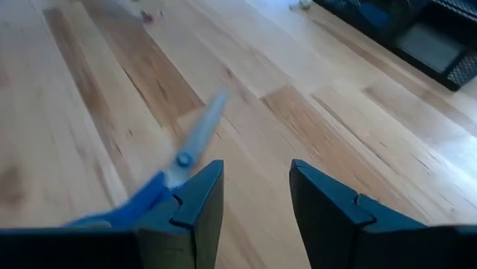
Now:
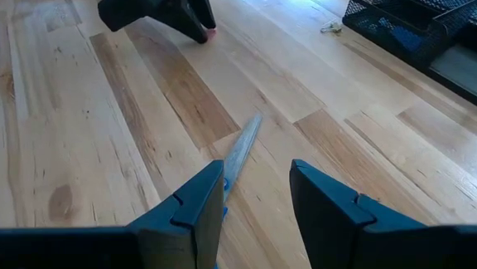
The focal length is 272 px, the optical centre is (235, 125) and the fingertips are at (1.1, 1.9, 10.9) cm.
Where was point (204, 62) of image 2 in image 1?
[168, 38]
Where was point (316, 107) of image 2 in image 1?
[283, 82]
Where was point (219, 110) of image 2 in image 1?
[182, 86]
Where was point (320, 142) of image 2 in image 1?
[286, 116]
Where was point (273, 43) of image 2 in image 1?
[241, 18]
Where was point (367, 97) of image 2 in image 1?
[333, 72]
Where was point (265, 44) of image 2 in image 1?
[232, 19]
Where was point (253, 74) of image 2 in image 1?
[219, 49]
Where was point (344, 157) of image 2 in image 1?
[309, 131]
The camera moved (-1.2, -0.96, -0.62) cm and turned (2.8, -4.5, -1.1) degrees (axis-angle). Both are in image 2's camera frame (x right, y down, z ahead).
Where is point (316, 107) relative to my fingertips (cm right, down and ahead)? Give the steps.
Match in image 1: (283, 82)
Lens distortion: small
Corrected for the turn = (283, 82) rotated by (-2.8, 4.5, 1.1) degrees = (306, 96)
Parallax in y = 96 − 107 = -11 px
Pixels from centre = 96 − 125 = -29 px
Depth = (focal length × move down − pixels from centre × move ahead) ÷ parallax = (272 × (-0.96) − (-29) × (-0.62)) ÷ (-11) = (-261.12 − 17.98) ÷ (-11) = -279.1 ÷ (-11) = 25.4 cm
Right of the camera = (x − centre x) × depth ÷ focal length = (316 − 235) × 25.4 ÷ 272 = 7.6 cm
Down from the camera = (y − centre y) × depth ÷ focal length = (107 − 125) × 25.4 ÷ 272 = -1.7 cm
Offset = (right, down, depth) − fingertips = (7.6, -1.7, 25.4) − (1.1, 1.9, 10.9) = (6.5, -3.6, 14.5) cm
Is that point where the fingertips would close? no
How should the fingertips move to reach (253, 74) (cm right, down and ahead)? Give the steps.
Match in image 1: (219, 49)
Lens distortion: small, but the shift is too small to rely on once the turn is undone
Depth ≈ 29.6 cm
Right of the camera = (x − centre x) × depth ÷ focal length = (253 − 235) × 29.6 ÷ 272 = 2.0 cm
Down from the camera = (y − centre y) × depth ÷ focal length = (74 − 125) × 29.6 ÷ 272 = -5.6 cm
Offset = (right, down, depth) − fingertips = (2.0, -5.6, 29.6) − (1.1, 1.9, 10.9) = (0.9, -7.5, 18.7) cm
Is that point where the fingertips would close? no
